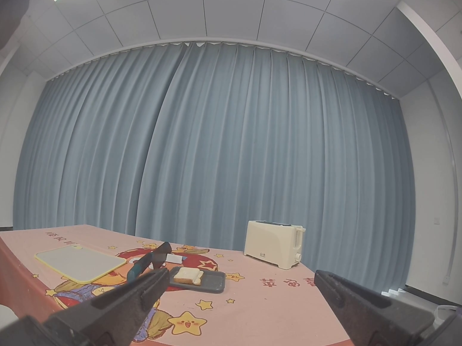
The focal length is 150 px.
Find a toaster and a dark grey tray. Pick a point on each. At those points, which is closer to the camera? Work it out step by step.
Toaster: pixel (276, 244), depth ≈ 57.3 cm
Dark grey tray: pixel (212, 279), depth ≈ 39.0 cm
Compare the depths: 39.0 < 57.3
Closer: dark grey tray
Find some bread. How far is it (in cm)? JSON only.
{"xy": [190, 276], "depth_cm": 35.2}
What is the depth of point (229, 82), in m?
1.333
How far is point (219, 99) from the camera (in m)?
1.308
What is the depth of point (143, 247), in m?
0.569
